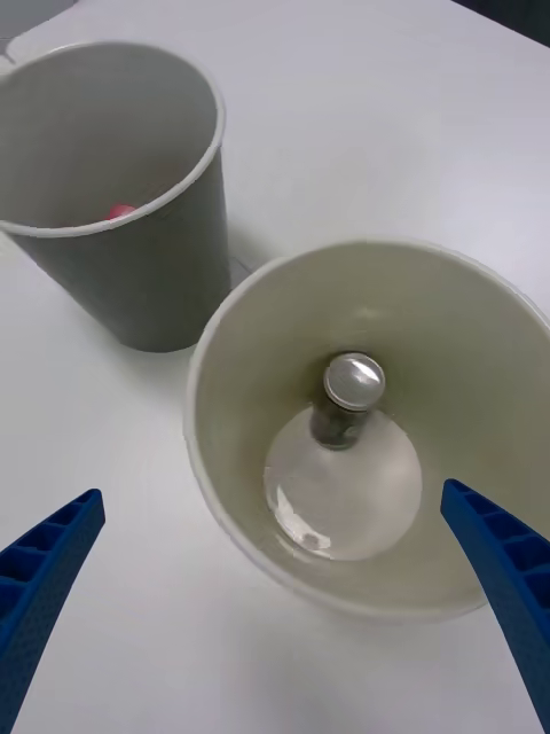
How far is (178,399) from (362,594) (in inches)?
12.26

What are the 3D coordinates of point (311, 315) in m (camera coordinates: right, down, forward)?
(0.029, -0.039, 0.324)

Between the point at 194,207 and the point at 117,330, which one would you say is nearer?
the point at 194,207

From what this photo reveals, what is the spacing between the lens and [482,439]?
1.037ft

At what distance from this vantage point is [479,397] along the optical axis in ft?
1.02

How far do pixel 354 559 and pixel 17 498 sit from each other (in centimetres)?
32.9

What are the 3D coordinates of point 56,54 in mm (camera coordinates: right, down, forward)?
(-172, -254, 357)

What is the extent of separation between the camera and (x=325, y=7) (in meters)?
0.76

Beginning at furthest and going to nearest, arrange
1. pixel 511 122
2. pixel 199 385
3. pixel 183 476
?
pixel 511 122
pixel 183 476
pixel 199 385

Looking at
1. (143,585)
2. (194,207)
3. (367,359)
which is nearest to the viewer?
(194,207)

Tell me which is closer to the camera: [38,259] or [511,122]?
[38,259]

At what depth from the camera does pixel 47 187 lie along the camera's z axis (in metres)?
0.40

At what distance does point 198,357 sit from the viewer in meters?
0.24

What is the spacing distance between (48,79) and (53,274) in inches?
6.40

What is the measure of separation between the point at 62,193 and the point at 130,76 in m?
0.12

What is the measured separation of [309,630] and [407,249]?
0.33 meters

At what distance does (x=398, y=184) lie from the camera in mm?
587

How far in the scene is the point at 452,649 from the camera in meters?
0.38

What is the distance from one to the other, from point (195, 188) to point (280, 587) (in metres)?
0.34

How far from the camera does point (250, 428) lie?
1.203 ft

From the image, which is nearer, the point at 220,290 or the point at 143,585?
the point at 143,585

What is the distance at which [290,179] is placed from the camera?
60.0cm

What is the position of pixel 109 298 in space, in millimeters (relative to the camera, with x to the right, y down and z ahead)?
(-135, -60, 379)
